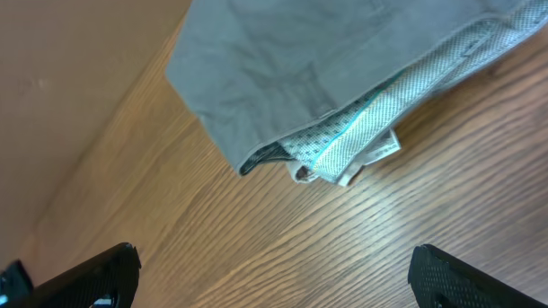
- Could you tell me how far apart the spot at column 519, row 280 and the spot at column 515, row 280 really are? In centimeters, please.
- 0.3 centimeters
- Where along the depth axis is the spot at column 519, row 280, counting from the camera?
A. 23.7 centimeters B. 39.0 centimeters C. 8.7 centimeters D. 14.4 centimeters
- A. 23.7 centimeters
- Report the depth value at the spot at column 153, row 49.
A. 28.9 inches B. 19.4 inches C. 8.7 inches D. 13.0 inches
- B. 19.4 inches
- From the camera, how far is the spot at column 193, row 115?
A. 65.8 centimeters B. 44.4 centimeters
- B. 44.4 centimeters
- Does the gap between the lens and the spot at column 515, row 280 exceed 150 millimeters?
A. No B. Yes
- B. Yes
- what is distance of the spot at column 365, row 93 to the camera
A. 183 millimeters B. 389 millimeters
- A. 183 millimeters
